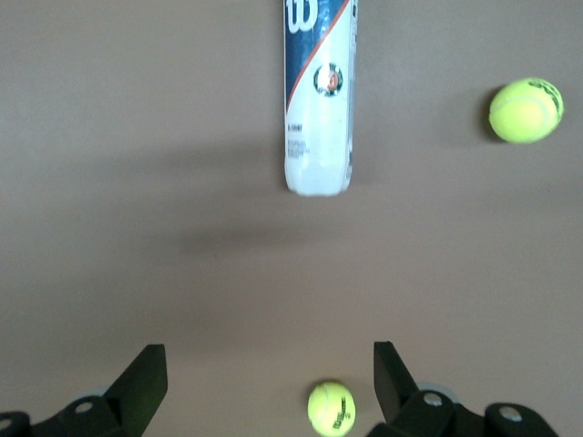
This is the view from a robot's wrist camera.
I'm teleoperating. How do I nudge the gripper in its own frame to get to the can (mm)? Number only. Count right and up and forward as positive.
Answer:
[38, 158, 196]
